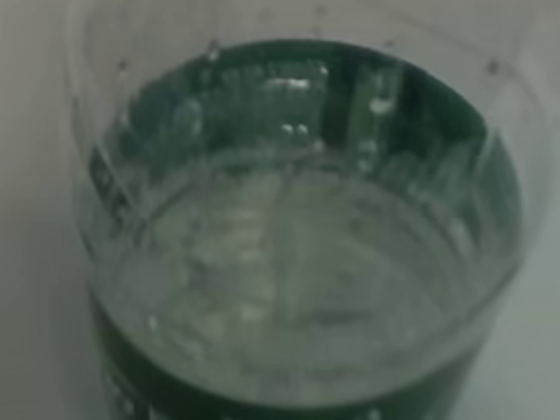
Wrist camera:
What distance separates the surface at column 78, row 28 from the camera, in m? The surface at column 78, row 28 sits about 0.263 metres away.
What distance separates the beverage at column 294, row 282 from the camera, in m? The beverage at column 294, row 282 sits about 0.207 metres away.
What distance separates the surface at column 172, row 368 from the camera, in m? The surface at column 172, row 368 sits about 0.138 metres away.
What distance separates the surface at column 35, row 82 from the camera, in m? The surface at column 35, row 82 sits about 0.253 metres away.
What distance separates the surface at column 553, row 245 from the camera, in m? The surface at column 553, row 245 sits about 0.239 metres away.
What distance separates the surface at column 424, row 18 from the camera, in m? The surface at column 424, row 18 sits about 0.274 metres away.
